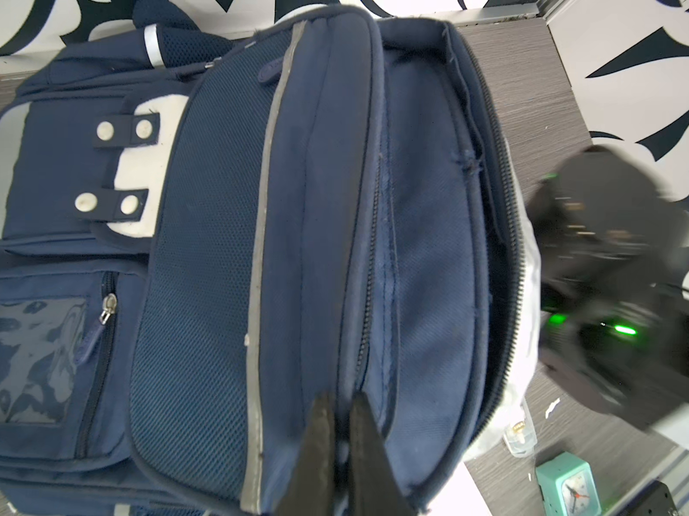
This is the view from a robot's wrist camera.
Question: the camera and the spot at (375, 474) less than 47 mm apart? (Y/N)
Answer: N.

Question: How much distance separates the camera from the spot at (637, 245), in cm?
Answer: I'd say 13.5 cm.

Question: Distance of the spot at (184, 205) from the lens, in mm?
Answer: Looks like 174 mm.

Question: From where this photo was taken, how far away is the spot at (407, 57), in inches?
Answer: 5.1 in or so.

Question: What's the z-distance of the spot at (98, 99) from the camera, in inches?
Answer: Maybe 9.8 in.

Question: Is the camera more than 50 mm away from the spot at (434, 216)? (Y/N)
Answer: Y.

